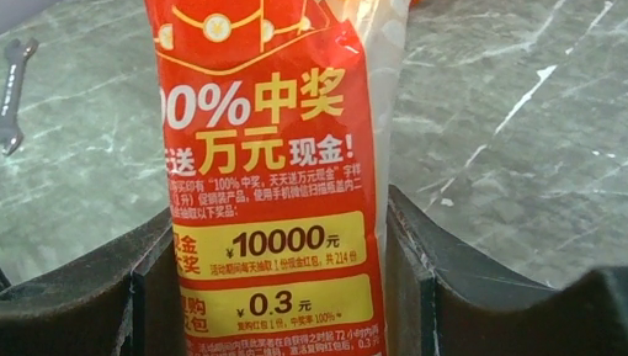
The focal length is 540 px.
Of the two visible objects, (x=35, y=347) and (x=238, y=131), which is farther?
(x=238, y=131)

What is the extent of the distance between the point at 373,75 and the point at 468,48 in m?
0.424

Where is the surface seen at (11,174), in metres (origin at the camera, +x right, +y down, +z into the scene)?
(-0.260, -0.004, 0.462)

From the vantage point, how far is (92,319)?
0.229 feet

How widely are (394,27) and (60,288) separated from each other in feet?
0.233

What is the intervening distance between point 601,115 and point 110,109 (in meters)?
0.426

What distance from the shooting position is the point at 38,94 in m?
0.521

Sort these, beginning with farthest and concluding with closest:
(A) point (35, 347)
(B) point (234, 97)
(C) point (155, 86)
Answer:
(C) point (155, 86) → (B) point (234, 97) → (A) point (35, 347)

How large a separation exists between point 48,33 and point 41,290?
59.3cm

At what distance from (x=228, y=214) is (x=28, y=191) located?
1.370 feet

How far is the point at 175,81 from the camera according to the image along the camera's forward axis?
0.291 feet

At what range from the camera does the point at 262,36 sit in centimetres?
8.8

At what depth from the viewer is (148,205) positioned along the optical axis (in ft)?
1.387

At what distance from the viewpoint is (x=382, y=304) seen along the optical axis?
10.0cm

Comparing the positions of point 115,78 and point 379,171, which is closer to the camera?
point 379,171

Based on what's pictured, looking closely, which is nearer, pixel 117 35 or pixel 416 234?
pixel 416 234

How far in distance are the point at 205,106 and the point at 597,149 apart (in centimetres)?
38.9

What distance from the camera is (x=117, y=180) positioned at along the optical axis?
0.442 m

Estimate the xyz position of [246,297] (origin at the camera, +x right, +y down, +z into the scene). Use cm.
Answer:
(-1.2, 2.1, 9.7)

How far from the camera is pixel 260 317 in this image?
98 mm

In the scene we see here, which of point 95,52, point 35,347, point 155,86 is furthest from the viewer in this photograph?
point 95,52

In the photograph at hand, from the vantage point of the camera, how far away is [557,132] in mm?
414

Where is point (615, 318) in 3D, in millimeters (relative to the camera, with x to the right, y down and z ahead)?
(20, 9, 35)
